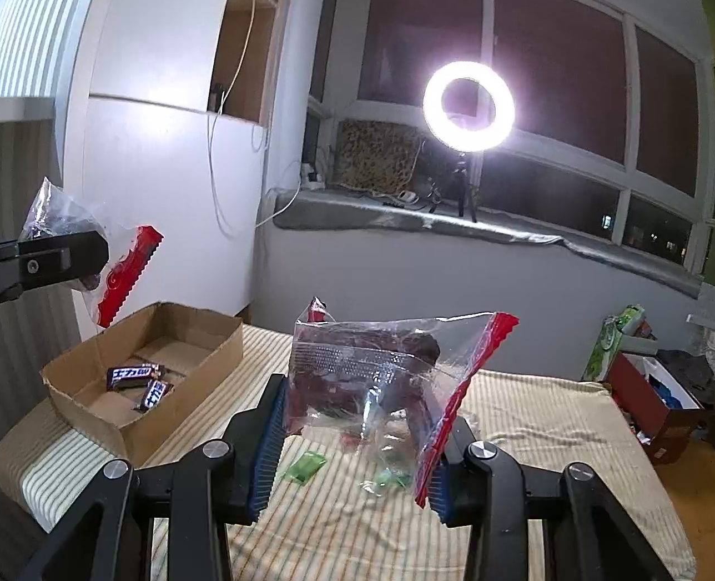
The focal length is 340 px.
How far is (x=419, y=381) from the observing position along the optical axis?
0.094 metres

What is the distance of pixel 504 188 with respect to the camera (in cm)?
149.7

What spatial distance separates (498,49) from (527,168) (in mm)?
629

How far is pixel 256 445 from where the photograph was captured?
0.076 meters

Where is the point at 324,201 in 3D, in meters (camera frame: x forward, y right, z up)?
(0.907, -0.089, 0.241)

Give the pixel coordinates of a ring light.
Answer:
(468, 107)

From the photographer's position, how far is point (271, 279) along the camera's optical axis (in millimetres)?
1001

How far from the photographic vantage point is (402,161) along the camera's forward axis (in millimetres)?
1469

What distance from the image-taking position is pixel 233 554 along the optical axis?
0.198 meters

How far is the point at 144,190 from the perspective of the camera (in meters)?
0.465

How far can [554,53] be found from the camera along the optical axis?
1.219m

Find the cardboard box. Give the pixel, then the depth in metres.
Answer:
[88, 424], 0.239 metres

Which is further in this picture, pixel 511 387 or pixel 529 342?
pixel 529 342

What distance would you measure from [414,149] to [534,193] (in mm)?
631

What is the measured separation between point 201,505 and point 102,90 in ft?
1.683

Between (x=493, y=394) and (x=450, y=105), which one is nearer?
(x=493, y=394)

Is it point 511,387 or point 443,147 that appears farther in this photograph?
point 443,147

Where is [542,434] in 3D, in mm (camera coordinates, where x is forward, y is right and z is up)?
(375, 244, -186)

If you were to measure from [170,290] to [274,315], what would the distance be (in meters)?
0.464
